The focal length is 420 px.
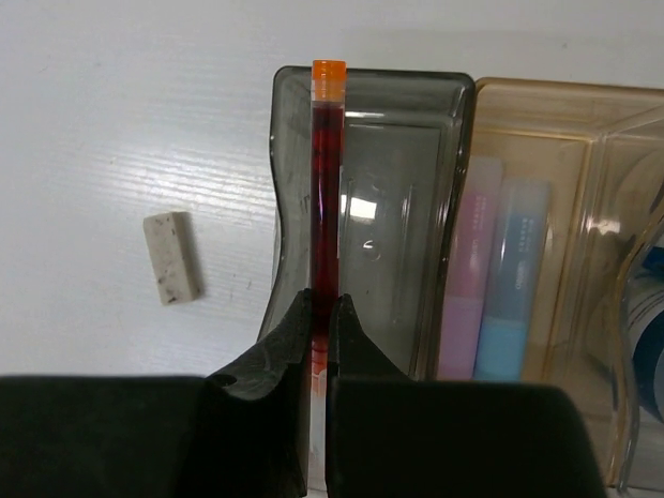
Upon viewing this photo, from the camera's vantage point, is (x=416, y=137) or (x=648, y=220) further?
(x=416, y=137)

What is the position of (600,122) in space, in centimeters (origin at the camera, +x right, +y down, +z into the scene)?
(12.8, -6.0, 19.5)

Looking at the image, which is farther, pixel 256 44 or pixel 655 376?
pixel 256 44

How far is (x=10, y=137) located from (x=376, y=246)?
23.9 centimetres

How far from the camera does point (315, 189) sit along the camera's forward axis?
129 mm

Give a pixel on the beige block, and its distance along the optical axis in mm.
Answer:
(172, 257), 248 mm

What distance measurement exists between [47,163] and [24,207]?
0.034 metres

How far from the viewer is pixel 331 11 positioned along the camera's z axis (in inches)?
8.83

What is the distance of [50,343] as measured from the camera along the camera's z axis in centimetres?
28.1

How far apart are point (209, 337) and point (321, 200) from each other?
0.544ft

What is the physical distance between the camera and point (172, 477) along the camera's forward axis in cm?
3.1

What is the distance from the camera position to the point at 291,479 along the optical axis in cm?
7.0

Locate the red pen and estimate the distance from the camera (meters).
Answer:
[327,178], 0.127 meters

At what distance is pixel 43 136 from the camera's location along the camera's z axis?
0.858 ft

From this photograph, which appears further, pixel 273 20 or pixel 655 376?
pixel 273 20

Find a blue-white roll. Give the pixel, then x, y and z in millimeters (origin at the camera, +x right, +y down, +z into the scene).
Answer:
(654,316), at (139, 29, 176)

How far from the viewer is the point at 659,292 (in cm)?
18.5

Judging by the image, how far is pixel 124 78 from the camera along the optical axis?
248mm

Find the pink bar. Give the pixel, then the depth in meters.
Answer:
(469, 268), 0.214 meters

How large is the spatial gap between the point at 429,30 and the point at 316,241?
0.151 meters

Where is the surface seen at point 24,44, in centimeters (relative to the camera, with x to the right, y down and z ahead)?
(-18.6, -12.4, 25.6)
